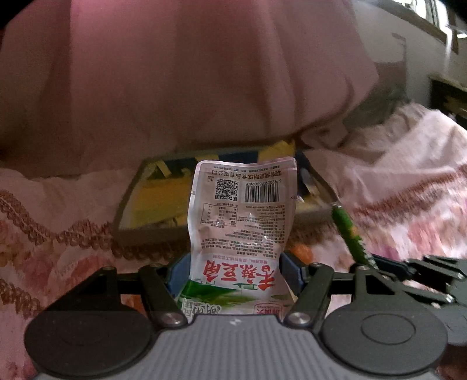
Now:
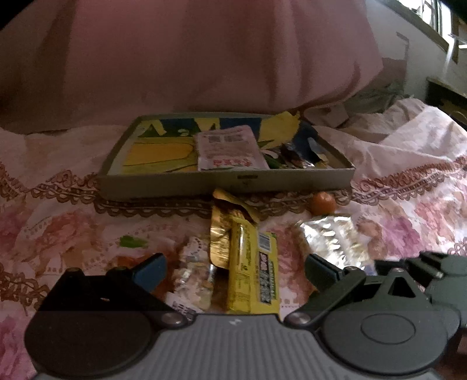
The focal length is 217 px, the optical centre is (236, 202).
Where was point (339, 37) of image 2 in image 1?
[329, 55]
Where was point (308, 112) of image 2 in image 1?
[306, 136]
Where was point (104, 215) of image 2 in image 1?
[121, 259]
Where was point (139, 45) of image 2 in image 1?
[137, 86]
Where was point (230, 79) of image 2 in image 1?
[226, 112]
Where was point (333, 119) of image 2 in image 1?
[331, 139]
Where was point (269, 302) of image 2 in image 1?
hidden
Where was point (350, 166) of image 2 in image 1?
[336, 199]
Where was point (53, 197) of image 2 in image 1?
[76, 244]
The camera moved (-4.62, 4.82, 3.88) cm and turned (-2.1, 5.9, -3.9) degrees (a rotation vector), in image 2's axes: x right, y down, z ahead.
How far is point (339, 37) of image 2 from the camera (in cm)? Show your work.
Same point in image 1: (329, 55)
Lens distortion: too large to triangulate
Estimated depth ≈ 36.2 cm
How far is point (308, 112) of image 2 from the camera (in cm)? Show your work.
Same point in image 1: (306, 136)
Lens distortion: too large to triangulate
Estimated depth ≈ 50.4 cm
